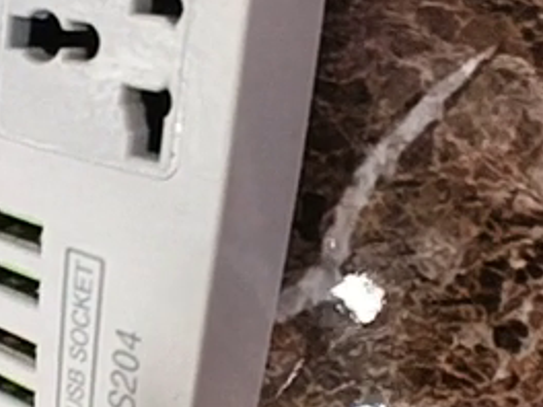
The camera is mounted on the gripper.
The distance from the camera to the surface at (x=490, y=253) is 11.2 cm.
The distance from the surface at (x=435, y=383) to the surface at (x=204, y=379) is 4.2 cm.
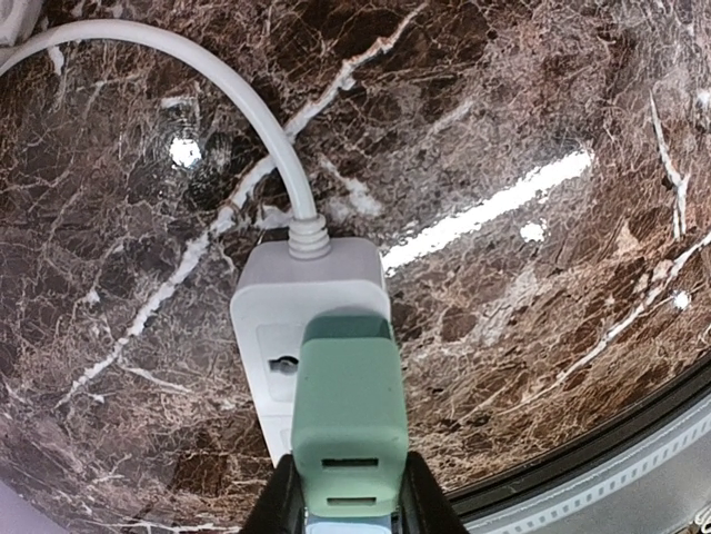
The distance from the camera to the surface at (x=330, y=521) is 9.7 cm.
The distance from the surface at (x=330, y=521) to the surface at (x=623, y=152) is 16.7 cm.
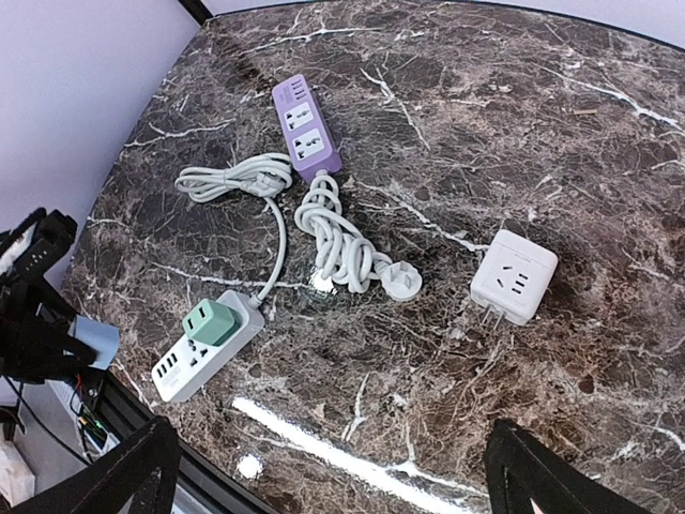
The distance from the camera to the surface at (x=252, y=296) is 41.0 cm.
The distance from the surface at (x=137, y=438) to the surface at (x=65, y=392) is 62.0 cm.
